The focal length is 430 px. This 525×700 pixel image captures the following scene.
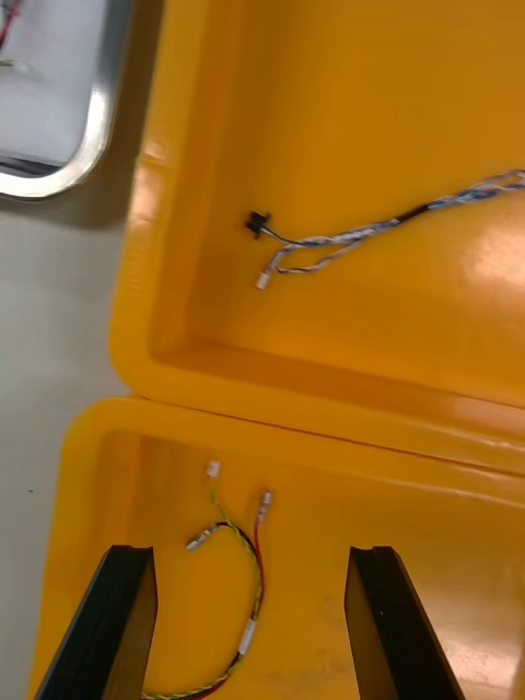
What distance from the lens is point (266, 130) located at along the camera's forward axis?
8.80 inches

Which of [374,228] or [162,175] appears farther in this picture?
[374,228]

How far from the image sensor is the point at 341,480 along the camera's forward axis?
0.249m

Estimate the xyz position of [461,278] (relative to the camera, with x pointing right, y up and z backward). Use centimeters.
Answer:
(11.2, 3.9, -23.2)

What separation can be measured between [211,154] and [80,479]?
0.167 metres

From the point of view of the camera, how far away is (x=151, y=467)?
0.815 ft

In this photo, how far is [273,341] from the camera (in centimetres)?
23.9

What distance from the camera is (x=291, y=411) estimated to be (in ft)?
0.585

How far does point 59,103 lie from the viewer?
0.740 feet

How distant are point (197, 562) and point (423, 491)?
0.140m

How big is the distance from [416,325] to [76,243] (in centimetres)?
18.8

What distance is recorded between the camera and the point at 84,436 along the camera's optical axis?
0.587 feet

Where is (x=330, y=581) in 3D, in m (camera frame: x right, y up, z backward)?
(0.047, -0.139, -0.258)

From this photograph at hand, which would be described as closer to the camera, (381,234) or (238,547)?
(381,234)

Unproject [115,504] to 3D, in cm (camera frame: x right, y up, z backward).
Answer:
(-7.2, -8.1, -22.6)

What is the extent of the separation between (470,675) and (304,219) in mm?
295

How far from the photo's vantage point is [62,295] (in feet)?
0.757

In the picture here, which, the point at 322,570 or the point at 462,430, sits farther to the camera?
the point at 322,570

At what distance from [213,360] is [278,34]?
0.169 meters

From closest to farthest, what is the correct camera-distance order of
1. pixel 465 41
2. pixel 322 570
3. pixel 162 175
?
pixel 162 175 < pixel 465 41 < pixel 322 570

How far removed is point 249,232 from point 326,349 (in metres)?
0.076

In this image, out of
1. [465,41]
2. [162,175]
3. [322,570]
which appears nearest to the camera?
[162,175]

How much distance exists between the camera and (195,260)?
22.9 centimetres
